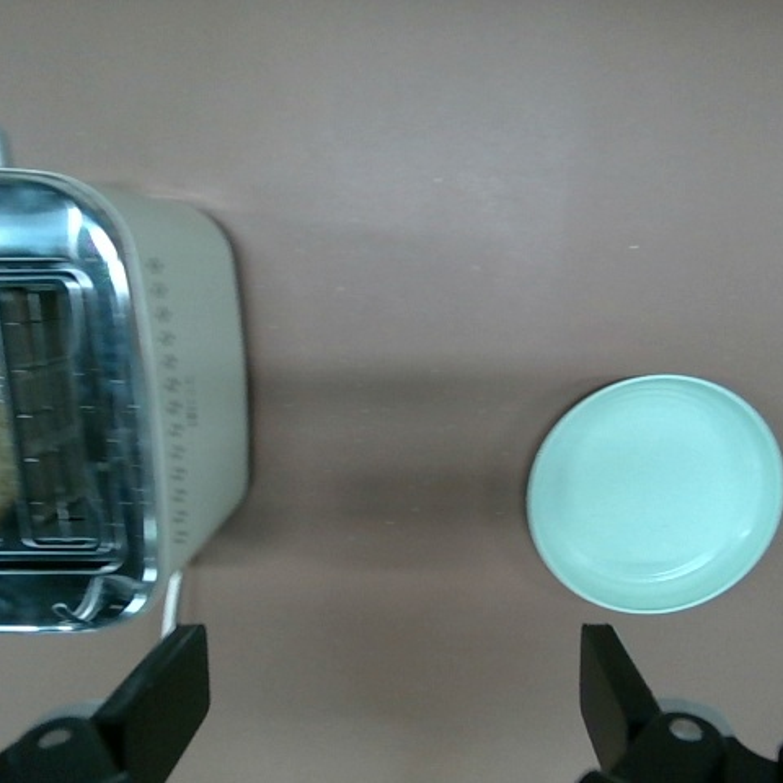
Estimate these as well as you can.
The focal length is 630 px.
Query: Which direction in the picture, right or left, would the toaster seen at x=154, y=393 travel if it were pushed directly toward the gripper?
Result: right
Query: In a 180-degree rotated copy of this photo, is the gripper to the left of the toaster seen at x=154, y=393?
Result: yes
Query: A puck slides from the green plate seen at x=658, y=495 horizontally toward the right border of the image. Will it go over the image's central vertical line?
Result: no
